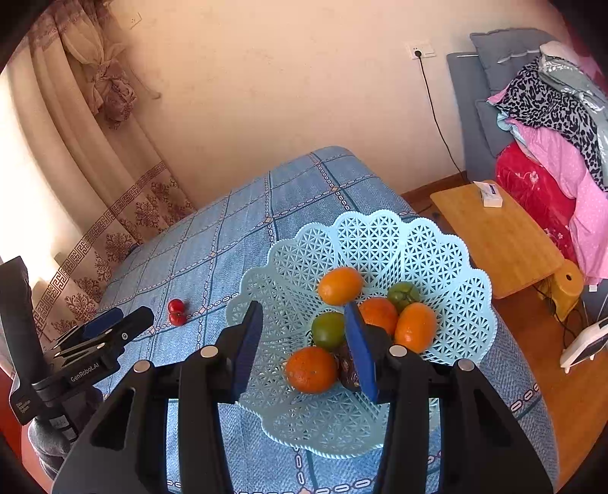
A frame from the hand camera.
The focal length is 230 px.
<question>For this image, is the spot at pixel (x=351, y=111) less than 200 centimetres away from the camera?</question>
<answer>Yes.</answer>
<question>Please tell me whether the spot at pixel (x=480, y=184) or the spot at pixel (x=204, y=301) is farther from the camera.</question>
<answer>The spot at pixel (x=480, y=184).</answer>
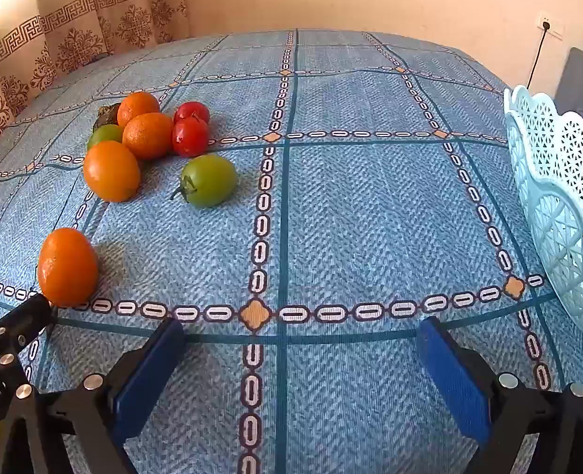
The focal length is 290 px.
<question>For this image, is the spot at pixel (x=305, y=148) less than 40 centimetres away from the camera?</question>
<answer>Yes.</answer>
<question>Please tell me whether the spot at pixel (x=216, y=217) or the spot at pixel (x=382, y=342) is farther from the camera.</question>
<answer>The spot at pixel (x=216, y=217).</answer>
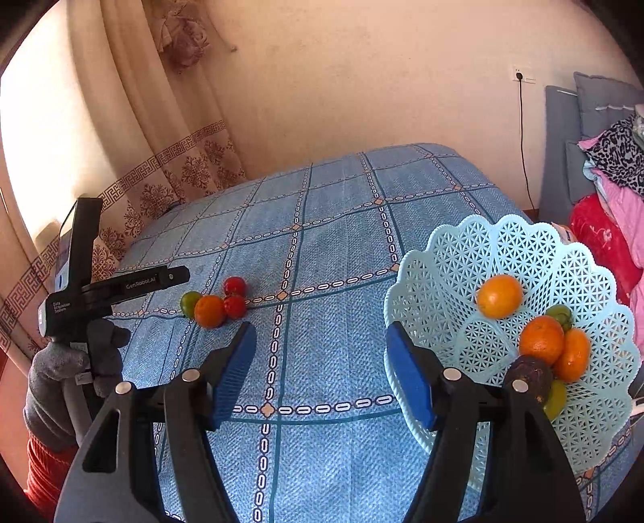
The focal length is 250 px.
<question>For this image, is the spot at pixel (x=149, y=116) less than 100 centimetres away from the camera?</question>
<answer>Yes.</answer>
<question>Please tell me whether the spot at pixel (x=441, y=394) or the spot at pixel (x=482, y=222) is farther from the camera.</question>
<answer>The spot at pixel (x=482, y=222).</answer>
